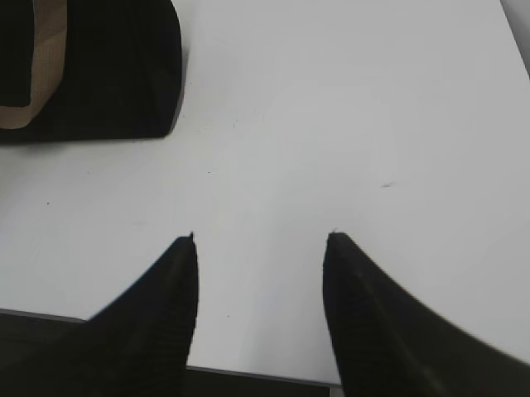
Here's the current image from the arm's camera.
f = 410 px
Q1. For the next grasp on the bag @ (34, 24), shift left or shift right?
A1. Left

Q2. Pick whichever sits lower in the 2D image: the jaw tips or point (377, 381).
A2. Point (377, 381)

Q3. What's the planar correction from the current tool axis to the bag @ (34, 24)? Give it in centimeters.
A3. Left: 18.5 centimeters; up: 5.3 centimeters

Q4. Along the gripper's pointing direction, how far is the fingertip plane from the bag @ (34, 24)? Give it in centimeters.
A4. About 27.0 centimeters

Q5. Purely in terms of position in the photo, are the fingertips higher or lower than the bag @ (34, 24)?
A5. Lower

